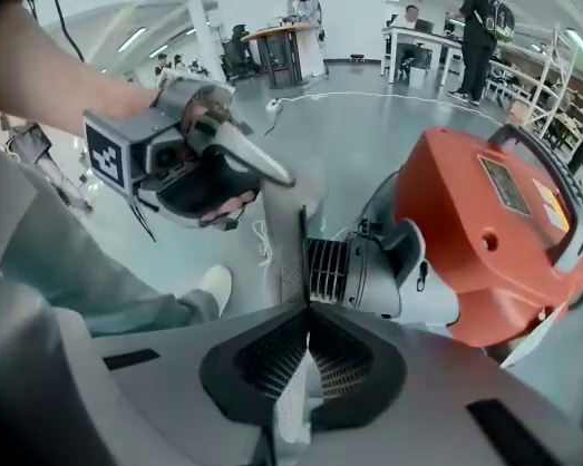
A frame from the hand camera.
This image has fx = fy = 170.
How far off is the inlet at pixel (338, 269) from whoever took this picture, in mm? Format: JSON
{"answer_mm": 111}
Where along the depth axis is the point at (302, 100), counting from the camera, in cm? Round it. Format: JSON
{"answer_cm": 136}
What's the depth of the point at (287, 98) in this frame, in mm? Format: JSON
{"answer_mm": 1469}
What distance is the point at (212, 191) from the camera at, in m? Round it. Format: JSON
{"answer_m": 0.15}
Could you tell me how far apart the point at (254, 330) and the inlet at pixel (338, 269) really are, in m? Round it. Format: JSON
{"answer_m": 0.07}
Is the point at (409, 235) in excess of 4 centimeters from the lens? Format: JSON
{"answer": true}
